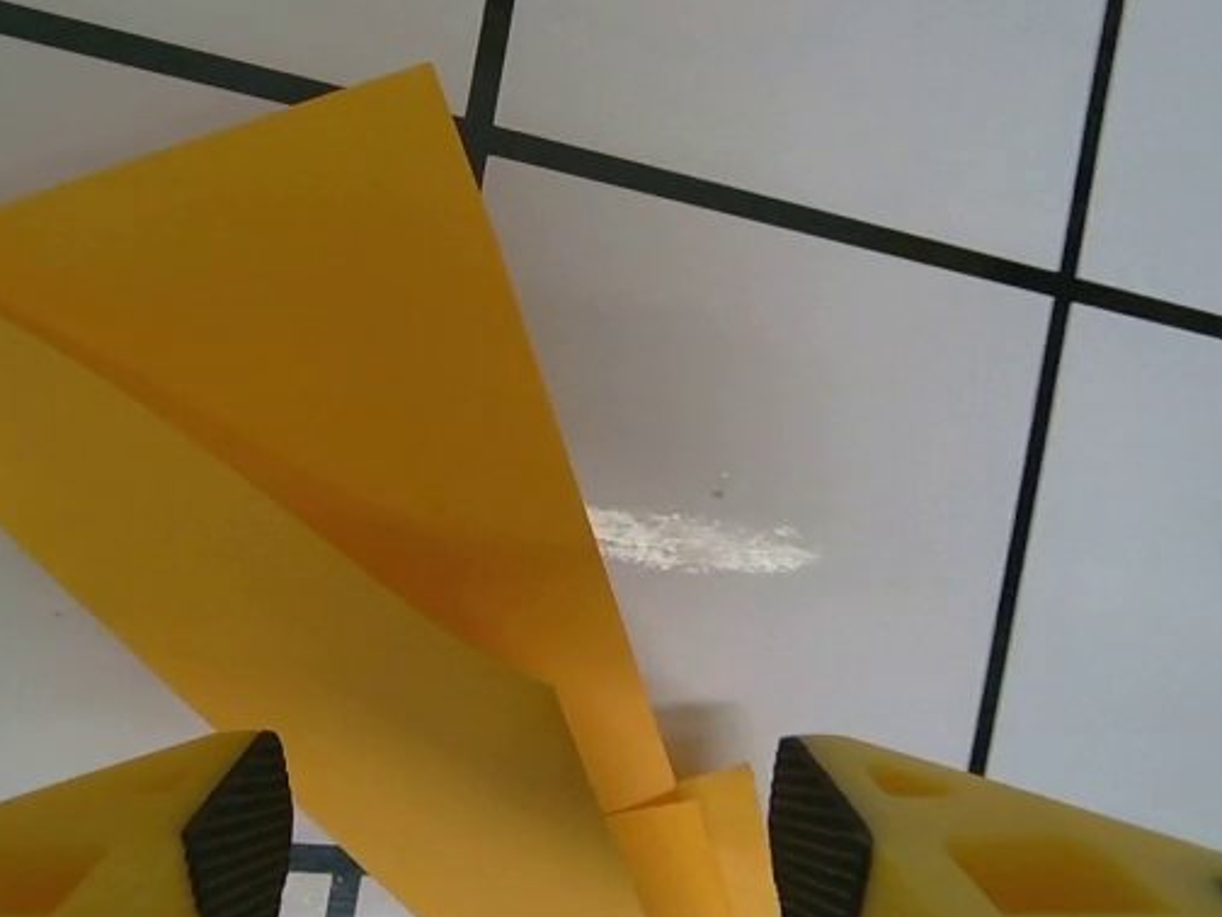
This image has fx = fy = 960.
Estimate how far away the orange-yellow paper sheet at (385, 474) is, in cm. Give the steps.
Physical size ≈ 6.5 cm
Edges: (180, 693), (522, 329)
Apparent size = √((522 − 180)² + (693 − 329)²) = 499 px
Distance from the camera = focal length × physical size ÷ apparent size = 960 × 6.5 ÷ 499 = 12.5 cm
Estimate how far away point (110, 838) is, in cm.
7.0
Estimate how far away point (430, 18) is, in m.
0.127
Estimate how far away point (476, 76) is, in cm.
12.9
